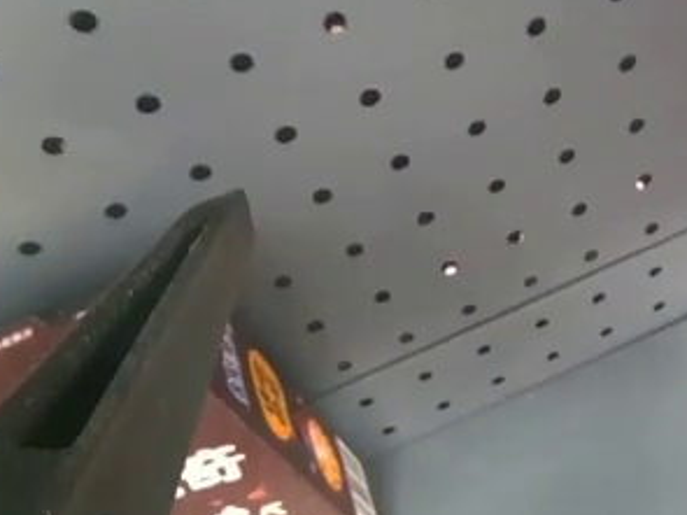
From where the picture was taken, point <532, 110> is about 22.1 cm away.
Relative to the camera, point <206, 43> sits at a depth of 18.7 cm.
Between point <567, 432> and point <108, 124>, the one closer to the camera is point <108, 124>.
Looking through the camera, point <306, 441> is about 25.5 cm away.
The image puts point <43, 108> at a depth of 19.1 cm.
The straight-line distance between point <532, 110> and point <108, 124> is 11.4 cm.
